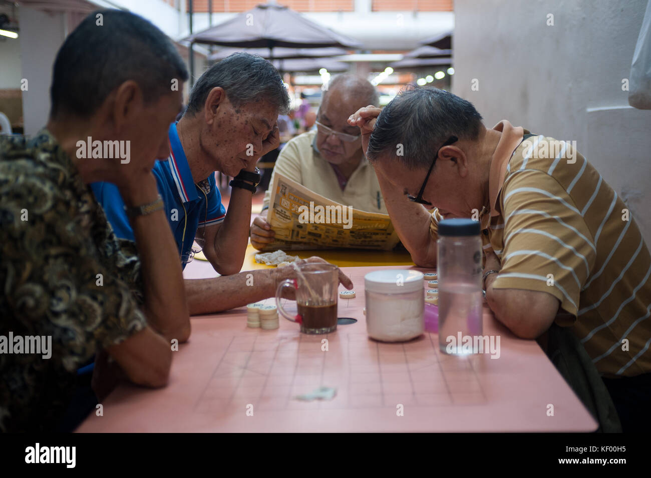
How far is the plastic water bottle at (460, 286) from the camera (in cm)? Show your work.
Opposite edges: (460, 218), (459, 355)
Real size ≈ 29.4 cm
Size in the image = √((460 - 459)² + (355 - 218)²) = 137 px
Focal length ≈ 570 px
Depth = focal length × real size / size in the image = 570 × 29.4 / 137 = 122.3 cm
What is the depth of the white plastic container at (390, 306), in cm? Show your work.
Opposite edges: (394, 269), (394, 342)
Real size ≈ 16.5 cm
Size in the image = 342 - 269 = 73 px
Depth = focal length × real size / size in the image = 570 × 16.5 / 73 = 128.8 cm
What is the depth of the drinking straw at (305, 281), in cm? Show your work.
Opposite edges: (297, 262), (309, 299)
Real size ≈ 9.5 cm
Size in the image = √((309 - 297)² + (299 - 262)²) = 39 px
Depth = focal length × real size / size in the image = 570 × 9.5 / 39 = 138.8 cm
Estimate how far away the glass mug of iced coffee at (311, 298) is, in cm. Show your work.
Opposite edges: (307, 263), (307, 334)
Real size ≈ 17.4 cm
Size in the image = 334 - 263 = 71 px
Depth = focal length × real size / size in the image = 570 × 17.4 / 71 = 139.7 cm
